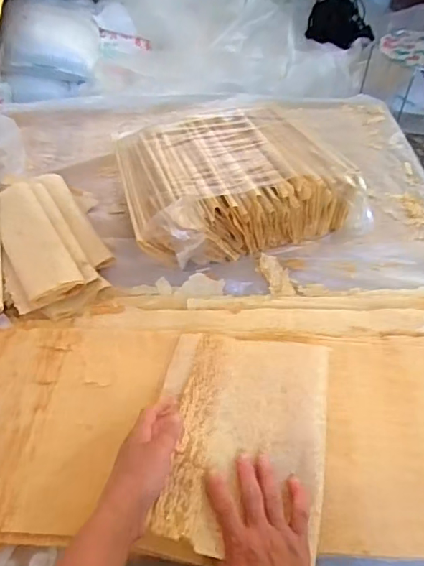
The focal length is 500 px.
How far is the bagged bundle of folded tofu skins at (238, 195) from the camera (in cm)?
88.5
